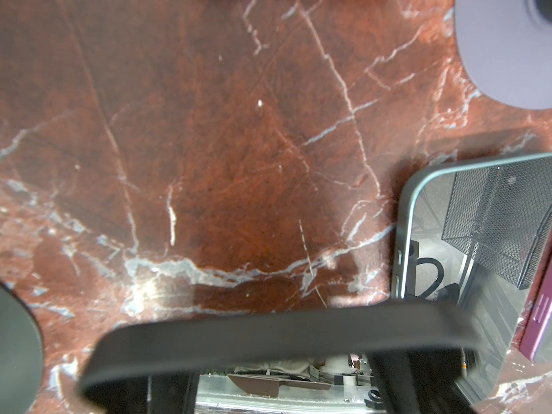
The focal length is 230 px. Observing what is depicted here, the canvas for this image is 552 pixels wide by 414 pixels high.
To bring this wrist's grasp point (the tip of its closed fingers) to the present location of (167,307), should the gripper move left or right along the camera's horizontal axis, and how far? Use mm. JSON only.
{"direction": "left", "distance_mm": 48}

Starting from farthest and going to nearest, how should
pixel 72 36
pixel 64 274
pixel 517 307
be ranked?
pixel 517 307, pixel 64 274, pixel 72 36

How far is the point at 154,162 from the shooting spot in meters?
0.076

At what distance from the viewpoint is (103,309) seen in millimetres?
91

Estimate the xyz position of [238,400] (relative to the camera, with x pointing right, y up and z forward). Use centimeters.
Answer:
(-1.3, -6.2, 8.1)

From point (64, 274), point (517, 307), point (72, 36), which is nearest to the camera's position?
point (72, 36)

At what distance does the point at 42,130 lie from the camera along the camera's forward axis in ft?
0.231

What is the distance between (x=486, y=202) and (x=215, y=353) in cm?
11.1

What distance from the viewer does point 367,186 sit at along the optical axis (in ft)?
0.286

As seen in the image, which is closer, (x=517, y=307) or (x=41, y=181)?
(x=41, y=181)

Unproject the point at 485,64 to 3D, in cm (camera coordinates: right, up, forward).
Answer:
(7.5, 4.8, 7.7)

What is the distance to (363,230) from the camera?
0.094 m

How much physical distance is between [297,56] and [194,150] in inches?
1.65

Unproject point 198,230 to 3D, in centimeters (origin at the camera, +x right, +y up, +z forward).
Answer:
(-2.7, -0.8, 8.5)

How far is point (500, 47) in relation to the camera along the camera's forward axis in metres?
0.075

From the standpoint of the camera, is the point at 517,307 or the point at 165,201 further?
the point at 517,307

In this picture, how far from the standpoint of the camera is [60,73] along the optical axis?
2.62 inches

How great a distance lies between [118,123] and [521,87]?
14.1 cm

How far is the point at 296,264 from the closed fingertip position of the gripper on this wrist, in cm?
2.9

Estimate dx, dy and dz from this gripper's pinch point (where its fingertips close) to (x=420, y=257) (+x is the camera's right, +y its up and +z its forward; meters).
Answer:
(0.056, 0.030, 0.001)

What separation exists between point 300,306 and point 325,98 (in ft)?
0.260

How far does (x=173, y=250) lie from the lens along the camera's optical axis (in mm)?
86

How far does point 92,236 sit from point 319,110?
0.277 feet

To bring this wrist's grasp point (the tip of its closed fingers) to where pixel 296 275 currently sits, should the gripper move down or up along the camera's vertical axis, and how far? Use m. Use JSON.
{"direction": "up", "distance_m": 0.024}

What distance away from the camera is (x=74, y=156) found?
0.073 meters

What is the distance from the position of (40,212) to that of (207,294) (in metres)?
0.057
